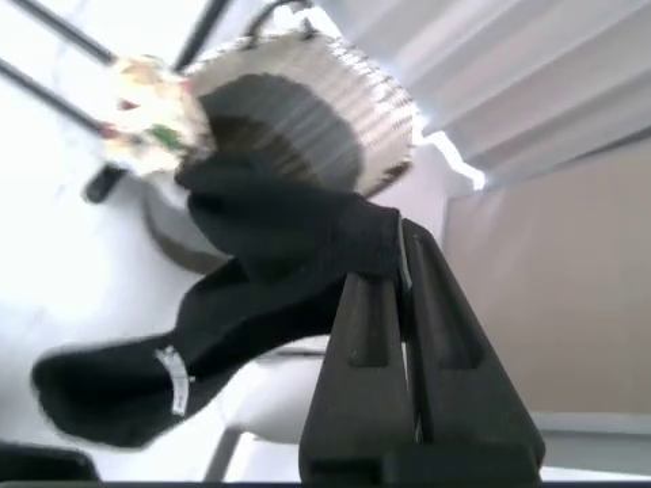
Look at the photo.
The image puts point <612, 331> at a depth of 101 centimeters.
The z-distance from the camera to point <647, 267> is 103 centimeters.
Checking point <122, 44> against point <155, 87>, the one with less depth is point <155, 87>.
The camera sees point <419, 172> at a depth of 159 centimeters.
